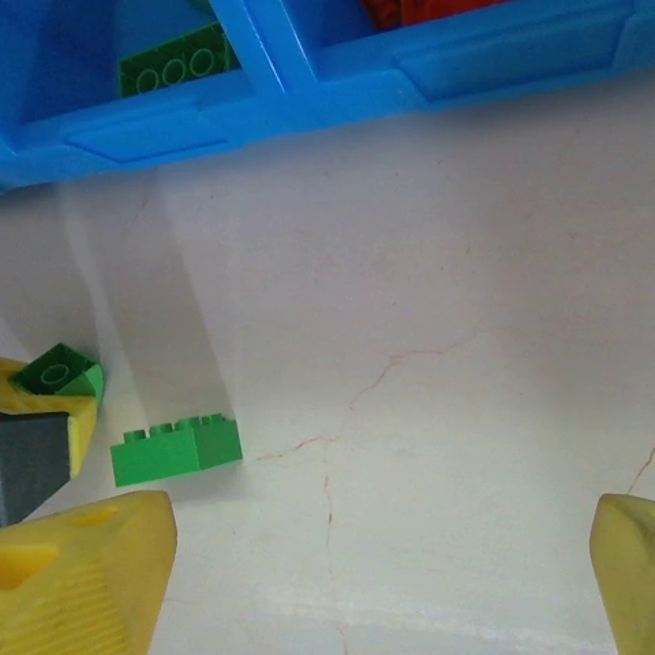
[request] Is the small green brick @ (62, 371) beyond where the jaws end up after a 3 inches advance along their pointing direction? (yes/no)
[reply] yes
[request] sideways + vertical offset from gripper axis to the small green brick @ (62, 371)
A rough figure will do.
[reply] Go 7 inches to the left and 3 inches down.
